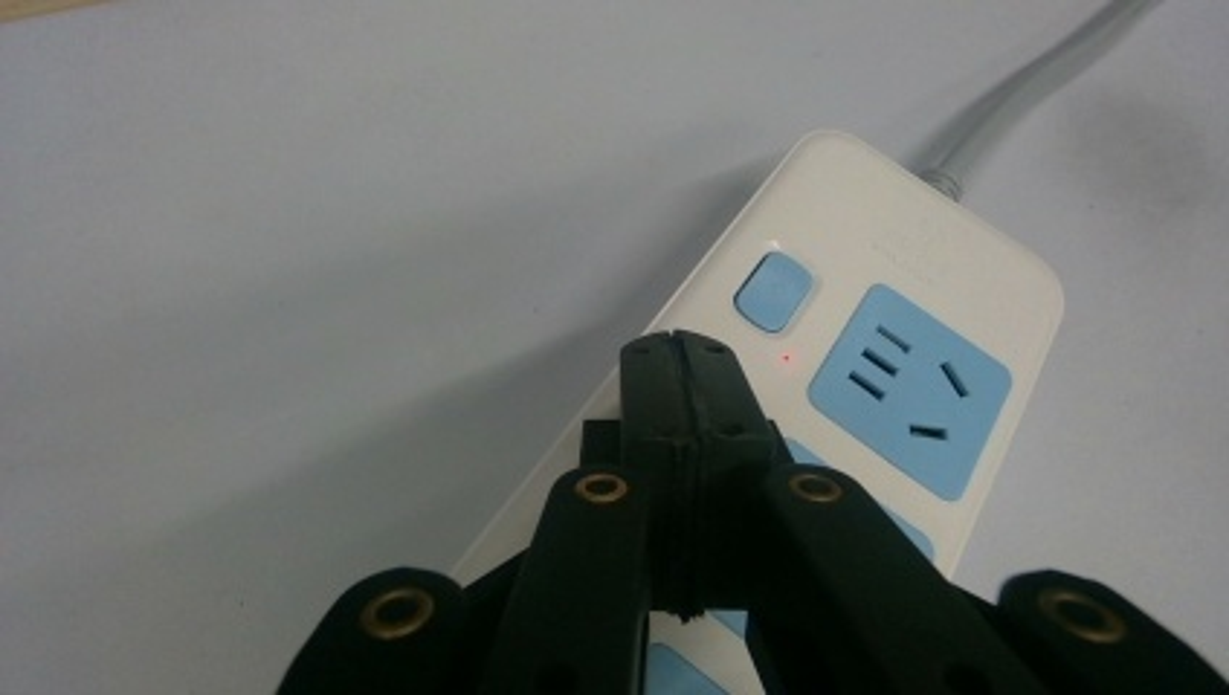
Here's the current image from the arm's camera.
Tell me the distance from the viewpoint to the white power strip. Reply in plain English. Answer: The white power strip appears at a camera distance of 0.127 m.
